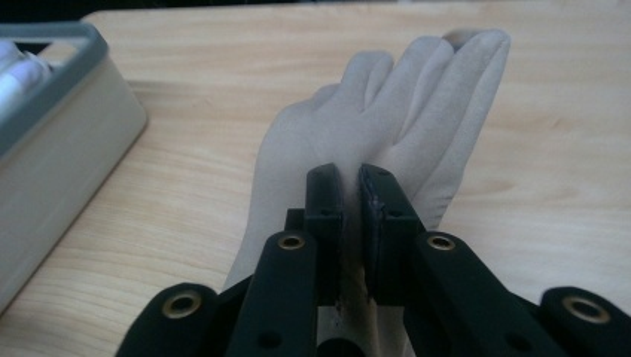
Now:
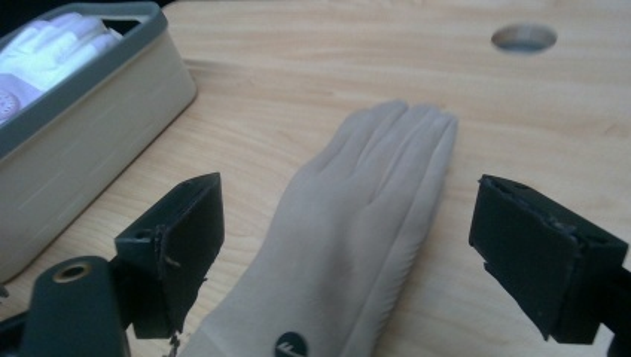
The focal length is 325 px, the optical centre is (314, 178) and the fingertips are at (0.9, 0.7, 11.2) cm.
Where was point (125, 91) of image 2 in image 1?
[69, 129]
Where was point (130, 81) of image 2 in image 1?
[73, 117]
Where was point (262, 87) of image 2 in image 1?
[222, 106]
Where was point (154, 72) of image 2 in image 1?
[99, 103]
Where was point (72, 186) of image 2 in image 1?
[17, 249]
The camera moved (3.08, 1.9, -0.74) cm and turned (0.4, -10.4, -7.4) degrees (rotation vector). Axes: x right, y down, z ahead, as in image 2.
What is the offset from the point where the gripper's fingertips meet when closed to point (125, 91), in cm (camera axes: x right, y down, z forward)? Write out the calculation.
Match in image 1: (69, 129)
Lens distortion: small
With the camera's turn undone = (69, 129) rotated by (-0.4, 10.4, 7.4) degrees = (158, 112)
Disparity in x = 158 - 125 = 33 px
Pixels from centre = 158 - 314 = -156 px
Depth = (focal length · move right - pixels from centre · move ahead) / disparity = (325 · 3.08 - (-156) · (-0.74)) / 33 = (1001 - 115.44) / 33 = 885.56 / 33 = 26.8 cm
Right of the camera ≈ -15.8 cm
Down from the camera ≈ -7.2 cm
From the fingertips = (right, down, depth) - fingertips = (-15.8, -7.2, 26.8) - (0.9, 0.7, 11.2) = (-16.7, -7.9, 15.6) cm
Between the fingers? no
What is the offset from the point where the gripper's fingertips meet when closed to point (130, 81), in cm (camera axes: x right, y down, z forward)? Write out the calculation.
Match in image 1: (73, 117)
Lens distortion: small
With the camera's turn undone = (73, 117) rotated by (-0.4, 10.4, 7.4) degrees = (163, 102)
Disparity in x = 163 - 130 = 33 px
Pixels from centre = 163 - 314 = -151 px
Depth = (focal length · move right - pixels from centre · move ahead) / disparity = (325 · 3.08 - (-151) · (-0.74)) / 33 = (1001 - 111.74) / 33 = 889.26 / 33 = 26.9 cm
Right of the camera ≈ -15.5 cm
Down from the camera ≈ -8.1 cm
From the fingertips = (right, down, depth) - fingertips = (-15.5, -8.1, 26.9) - (0.9, 0.7, 11.2) = (-16.4, -8.8, 15.7) cm
Between the fingers? no
